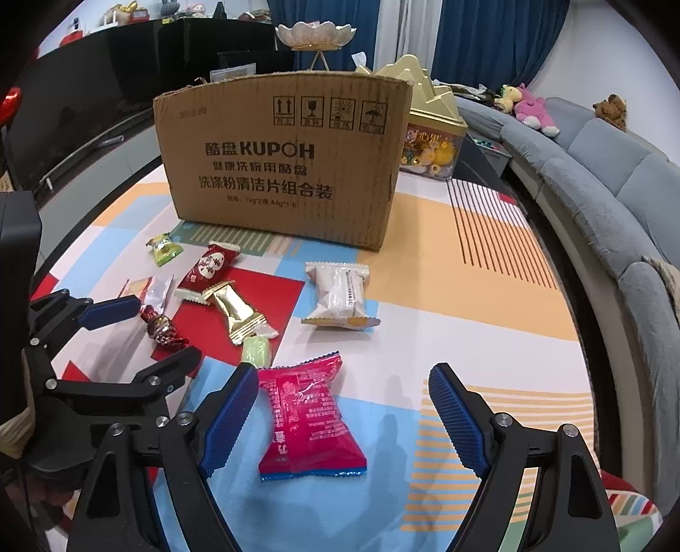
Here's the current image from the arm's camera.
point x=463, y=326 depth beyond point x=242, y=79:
6.1 cm
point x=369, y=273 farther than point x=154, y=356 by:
6.8 cm
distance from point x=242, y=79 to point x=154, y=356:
21.6 cm
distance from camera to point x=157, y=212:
27.8 cm
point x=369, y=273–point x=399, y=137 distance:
11.5 cm
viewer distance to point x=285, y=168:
18.8 cm
